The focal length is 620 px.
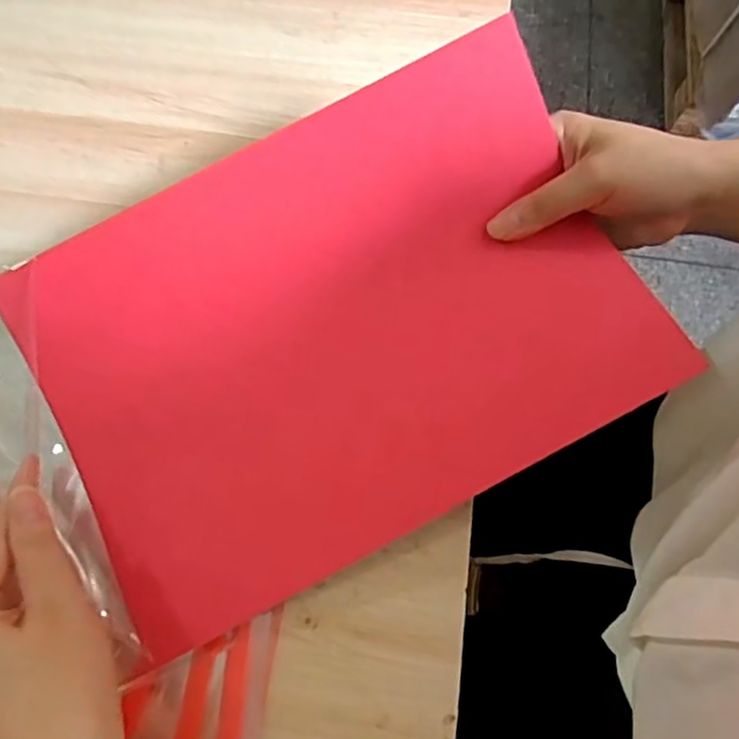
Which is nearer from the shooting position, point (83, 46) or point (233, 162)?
point (233, 162)

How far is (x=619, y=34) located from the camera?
1.429 meters

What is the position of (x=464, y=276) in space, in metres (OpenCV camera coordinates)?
(0.050, -0.050, 0.331)

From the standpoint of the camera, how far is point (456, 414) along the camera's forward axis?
0.319m

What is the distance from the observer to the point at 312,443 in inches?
12.41

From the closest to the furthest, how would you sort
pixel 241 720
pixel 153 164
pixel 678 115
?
pixel 241 720 < pixel 153 164 < pixel 678 115

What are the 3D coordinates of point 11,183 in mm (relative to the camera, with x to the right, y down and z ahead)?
(-220, -114, 368)

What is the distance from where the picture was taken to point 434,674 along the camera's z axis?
0.988 ft

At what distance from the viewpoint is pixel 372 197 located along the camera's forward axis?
1.054ft

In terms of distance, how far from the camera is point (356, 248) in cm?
32.6

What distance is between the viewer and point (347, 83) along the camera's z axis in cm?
39.1

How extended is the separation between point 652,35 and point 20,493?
165.1cm

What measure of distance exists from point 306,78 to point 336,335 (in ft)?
0.603

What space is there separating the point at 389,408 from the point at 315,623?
0.354 feet

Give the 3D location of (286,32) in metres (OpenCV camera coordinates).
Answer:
(-0.056, -0.228, 0.404)

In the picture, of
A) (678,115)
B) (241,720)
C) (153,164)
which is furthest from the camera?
(678,115)

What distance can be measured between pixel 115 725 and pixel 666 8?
1683mm

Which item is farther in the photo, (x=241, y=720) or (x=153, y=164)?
(x=153, y=164)

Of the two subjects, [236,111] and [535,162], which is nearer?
[535,162]

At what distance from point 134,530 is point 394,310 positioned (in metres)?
0.170

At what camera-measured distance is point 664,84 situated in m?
1.416

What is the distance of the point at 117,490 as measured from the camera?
0.310 meters
